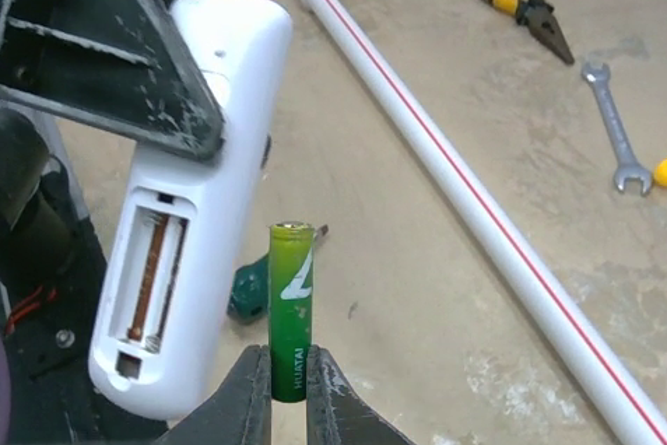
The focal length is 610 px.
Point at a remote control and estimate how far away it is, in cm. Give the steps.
Position in the image: (192, 192)
Edges: (128, 188), (248, 218)
Size in pixels = √((248 − 128)² + (218 − 188)²) = 124 px
True size ≈ 4.2 cm
Distance from the camera = focal length × true size / size in pixels = 610 × 4.2 / 124 = 20.7 cm
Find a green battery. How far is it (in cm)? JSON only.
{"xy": [291, 297], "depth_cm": 14.0}
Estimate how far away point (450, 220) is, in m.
0.43
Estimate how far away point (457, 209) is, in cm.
41.9
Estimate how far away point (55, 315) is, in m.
0.45
